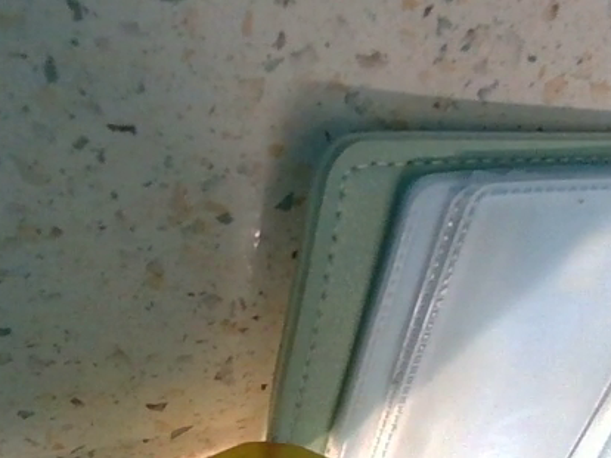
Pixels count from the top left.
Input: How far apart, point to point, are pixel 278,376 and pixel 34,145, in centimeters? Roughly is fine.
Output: Around 5 centimeters.
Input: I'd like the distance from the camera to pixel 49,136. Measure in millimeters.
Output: The camera is 61 millimeters from pixel 49,136.
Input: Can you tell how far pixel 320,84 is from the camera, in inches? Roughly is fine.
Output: Roughly 3 inches.
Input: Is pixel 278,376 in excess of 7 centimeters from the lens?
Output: Yes.
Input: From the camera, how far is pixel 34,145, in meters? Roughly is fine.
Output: The camera is 0.06 meters from pixel 34,145.
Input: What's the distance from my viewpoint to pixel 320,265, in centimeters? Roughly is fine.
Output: That's 8 centimeters.
